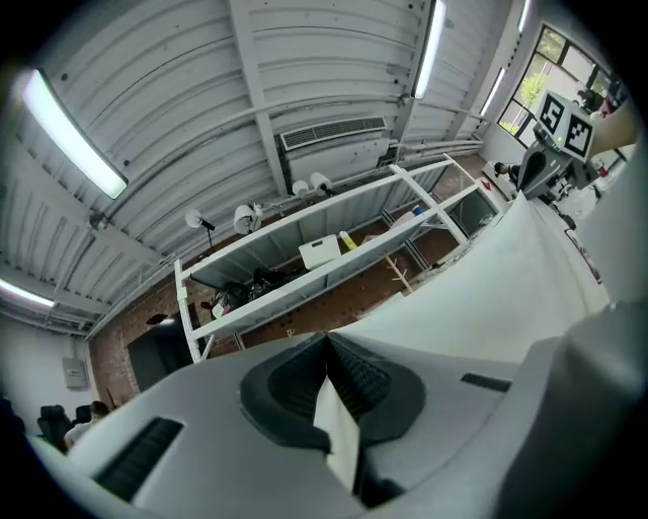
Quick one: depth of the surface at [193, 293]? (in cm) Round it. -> 141 centimeters
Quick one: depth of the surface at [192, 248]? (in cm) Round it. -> 146 centimeters
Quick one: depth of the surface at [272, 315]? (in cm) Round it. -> 129 centimeters
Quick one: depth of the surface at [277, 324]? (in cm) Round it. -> 131 centimeters
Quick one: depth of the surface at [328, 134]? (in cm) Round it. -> 125 centimeters
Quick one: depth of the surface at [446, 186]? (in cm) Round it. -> 206 centimeters
